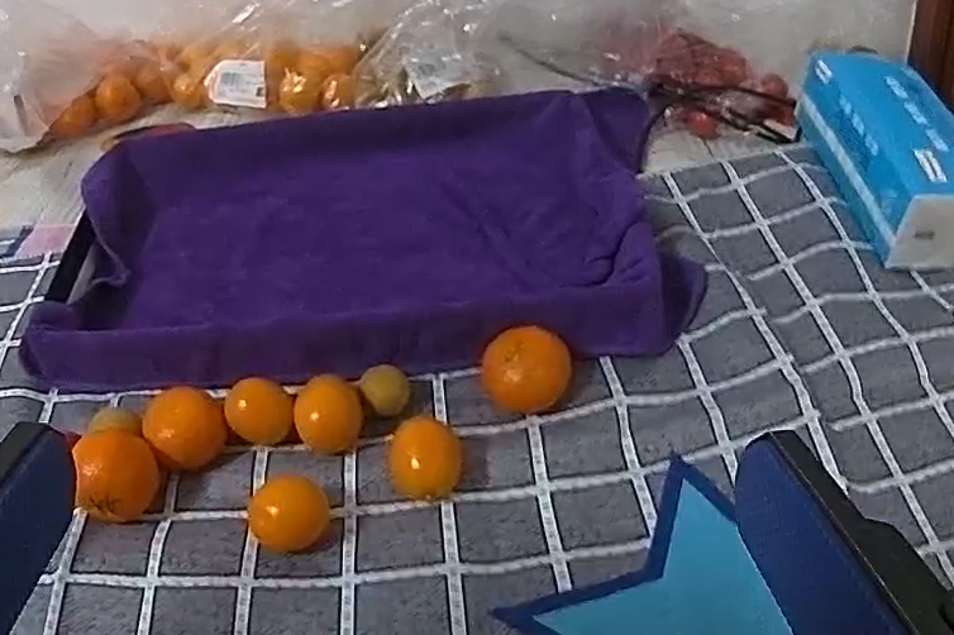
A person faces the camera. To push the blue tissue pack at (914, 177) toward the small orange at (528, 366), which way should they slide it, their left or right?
right
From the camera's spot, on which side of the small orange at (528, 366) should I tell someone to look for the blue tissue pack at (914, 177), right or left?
right
